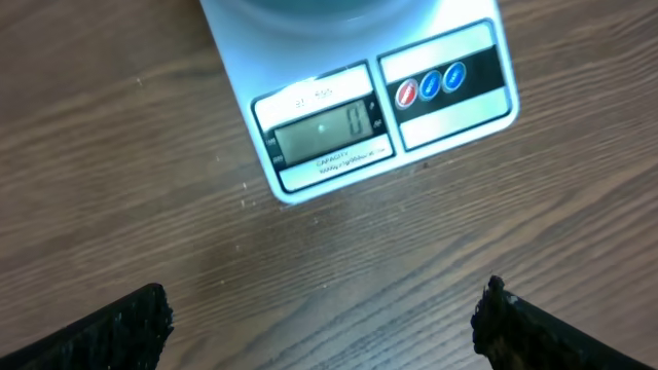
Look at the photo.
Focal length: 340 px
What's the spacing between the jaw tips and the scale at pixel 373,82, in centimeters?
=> 13.0
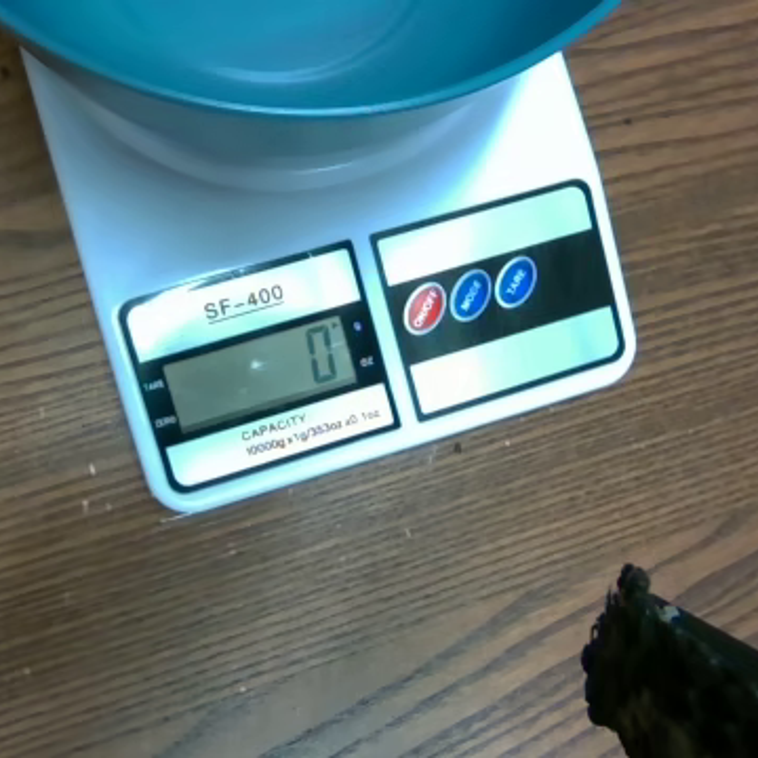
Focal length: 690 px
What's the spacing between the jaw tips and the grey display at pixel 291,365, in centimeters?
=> 10.7
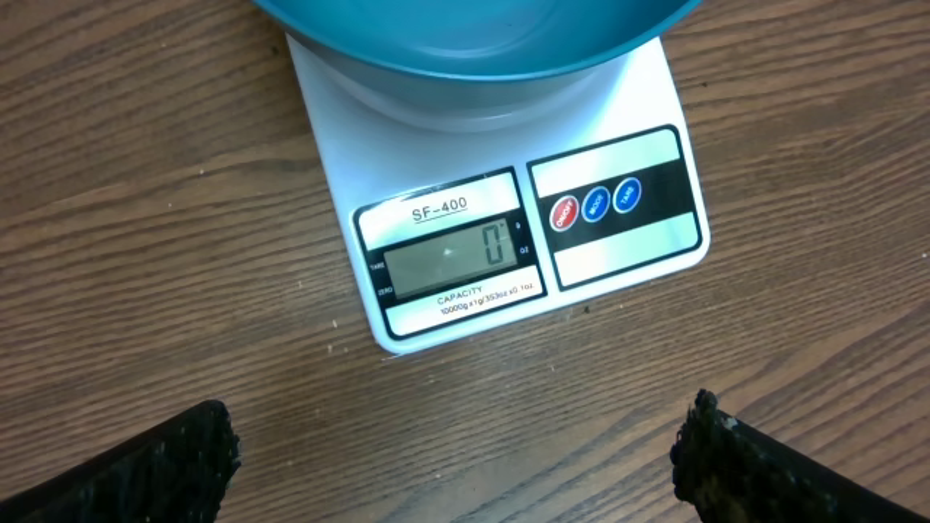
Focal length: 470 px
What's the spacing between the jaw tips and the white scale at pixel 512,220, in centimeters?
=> 11.5
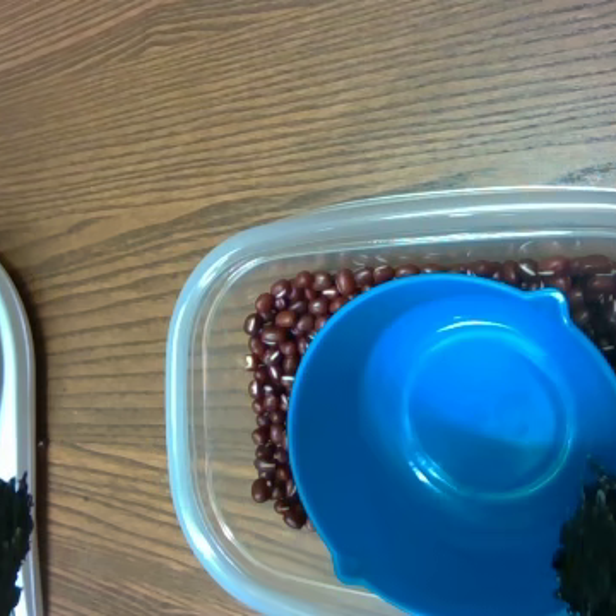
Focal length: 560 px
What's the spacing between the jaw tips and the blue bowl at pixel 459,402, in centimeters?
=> 9.2
